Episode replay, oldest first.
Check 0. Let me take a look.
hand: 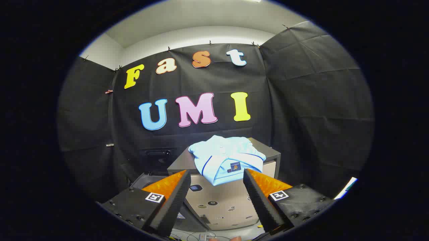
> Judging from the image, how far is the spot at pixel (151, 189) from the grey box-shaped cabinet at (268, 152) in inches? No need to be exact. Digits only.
15
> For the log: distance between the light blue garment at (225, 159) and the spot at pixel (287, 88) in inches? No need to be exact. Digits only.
37
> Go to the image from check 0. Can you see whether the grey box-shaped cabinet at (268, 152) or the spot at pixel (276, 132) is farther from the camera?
spot at pixel (276, 132)
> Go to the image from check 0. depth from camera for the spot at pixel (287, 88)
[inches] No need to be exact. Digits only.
32
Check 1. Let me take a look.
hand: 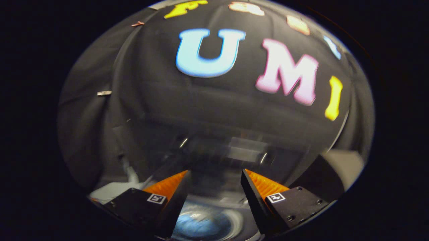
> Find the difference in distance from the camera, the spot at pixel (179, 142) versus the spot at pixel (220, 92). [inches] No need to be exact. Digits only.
4
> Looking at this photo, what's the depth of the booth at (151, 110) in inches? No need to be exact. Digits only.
20
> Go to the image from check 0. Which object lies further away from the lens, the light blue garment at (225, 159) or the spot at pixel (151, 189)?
light blue garment at (225, 159)
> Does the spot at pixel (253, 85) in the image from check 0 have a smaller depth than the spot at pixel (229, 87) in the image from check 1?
No
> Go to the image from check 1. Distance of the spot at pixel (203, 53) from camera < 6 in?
No
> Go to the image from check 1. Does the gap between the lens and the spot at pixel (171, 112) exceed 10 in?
Yes
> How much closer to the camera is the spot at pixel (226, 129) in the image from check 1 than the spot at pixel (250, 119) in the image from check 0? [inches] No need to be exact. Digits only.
19
